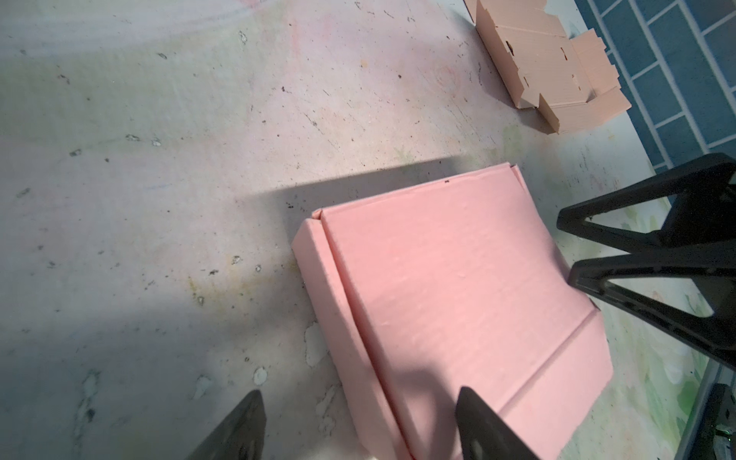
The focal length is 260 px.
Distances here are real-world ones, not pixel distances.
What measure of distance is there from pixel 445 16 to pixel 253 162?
0.856 ft

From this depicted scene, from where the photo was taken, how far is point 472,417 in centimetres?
7.8

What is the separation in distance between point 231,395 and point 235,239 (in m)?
0.068

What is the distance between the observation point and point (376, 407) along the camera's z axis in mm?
99

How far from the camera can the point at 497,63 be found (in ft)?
0.902

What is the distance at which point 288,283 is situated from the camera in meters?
0.137

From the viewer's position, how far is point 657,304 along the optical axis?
13.7 cm

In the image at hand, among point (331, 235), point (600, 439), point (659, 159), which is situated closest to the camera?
point (331, 235)

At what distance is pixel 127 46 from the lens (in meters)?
0.131

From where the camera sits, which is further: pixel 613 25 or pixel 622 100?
pixel 613 25

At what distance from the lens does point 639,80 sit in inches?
18.61

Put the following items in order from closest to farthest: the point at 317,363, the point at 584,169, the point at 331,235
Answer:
the point at 331,235 < the point at 317,363 < the point at 584,169

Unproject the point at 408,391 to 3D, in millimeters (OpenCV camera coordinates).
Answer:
(18, 48, 95)

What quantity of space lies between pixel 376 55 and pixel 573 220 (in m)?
0.191

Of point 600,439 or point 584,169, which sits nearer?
point 600,439

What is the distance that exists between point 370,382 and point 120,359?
0.329 ft

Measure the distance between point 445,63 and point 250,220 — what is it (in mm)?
234

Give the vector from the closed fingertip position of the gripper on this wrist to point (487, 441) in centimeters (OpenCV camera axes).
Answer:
(3.6, -0.3, -2.4)

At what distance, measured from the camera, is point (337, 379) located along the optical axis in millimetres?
136

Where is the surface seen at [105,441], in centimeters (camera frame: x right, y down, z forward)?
(-9.5, 6.6, 9.6)

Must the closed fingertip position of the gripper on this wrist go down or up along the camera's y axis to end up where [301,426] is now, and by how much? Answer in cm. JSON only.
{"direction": "down", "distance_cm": 2.7}

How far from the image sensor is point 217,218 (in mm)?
130

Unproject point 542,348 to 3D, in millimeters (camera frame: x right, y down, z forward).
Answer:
(94, 46, 131)

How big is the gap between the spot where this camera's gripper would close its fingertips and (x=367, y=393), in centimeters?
1.0

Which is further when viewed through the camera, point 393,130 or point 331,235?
point 393,130

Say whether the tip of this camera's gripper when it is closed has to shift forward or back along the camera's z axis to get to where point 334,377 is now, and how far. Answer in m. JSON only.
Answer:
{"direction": "forward", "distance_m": 0.042}

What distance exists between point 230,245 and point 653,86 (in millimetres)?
729
